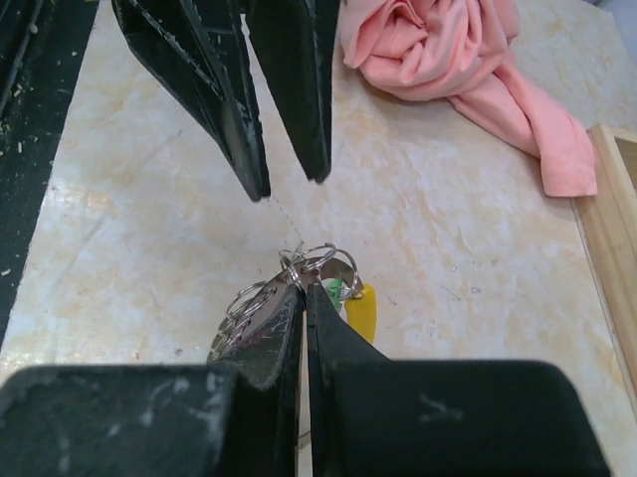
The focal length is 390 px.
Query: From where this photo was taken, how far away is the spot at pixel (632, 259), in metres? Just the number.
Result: 0.342
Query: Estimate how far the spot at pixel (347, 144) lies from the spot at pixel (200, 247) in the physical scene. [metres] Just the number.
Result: 0.152
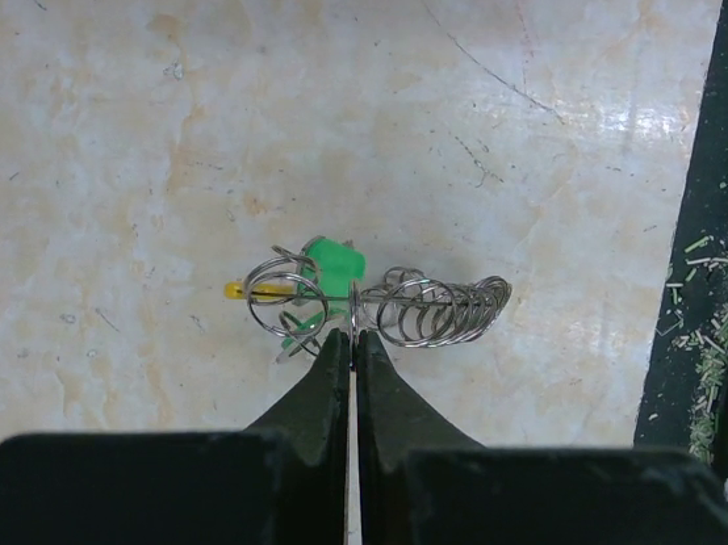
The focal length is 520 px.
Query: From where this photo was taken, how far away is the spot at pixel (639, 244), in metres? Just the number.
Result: 0.244
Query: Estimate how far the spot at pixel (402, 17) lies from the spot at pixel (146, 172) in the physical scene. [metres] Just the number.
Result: 0.161
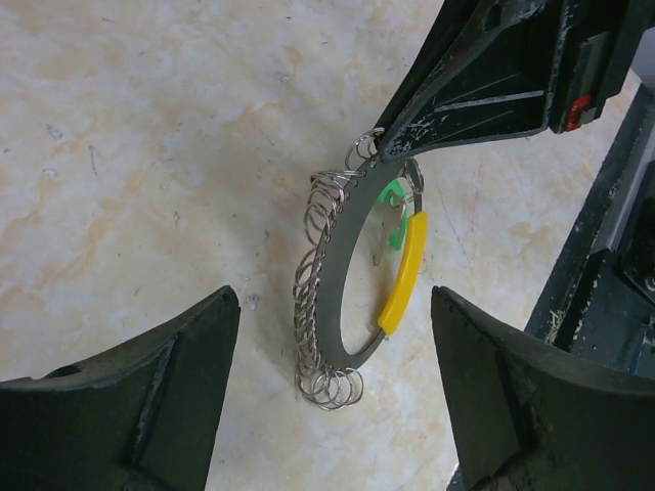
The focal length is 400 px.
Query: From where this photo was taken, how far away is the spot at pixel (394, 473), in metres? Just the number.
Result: 0.231
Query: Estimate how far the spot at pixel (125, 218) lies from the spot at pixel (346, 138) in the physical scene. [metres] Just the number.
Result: 0.163
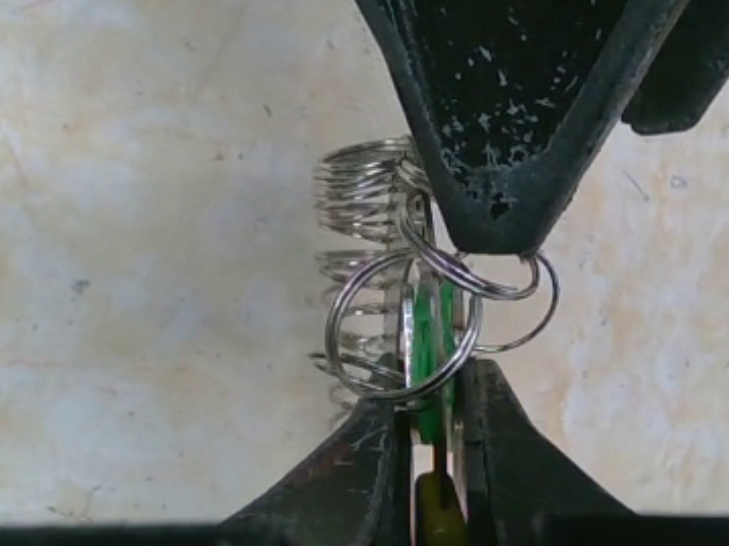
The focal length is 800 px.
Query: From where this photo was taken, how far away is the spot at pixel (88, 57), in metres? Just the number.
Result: 0.213
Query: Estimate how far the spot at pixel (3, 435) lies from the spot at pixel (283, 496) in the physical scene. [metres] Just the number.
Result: 0.154
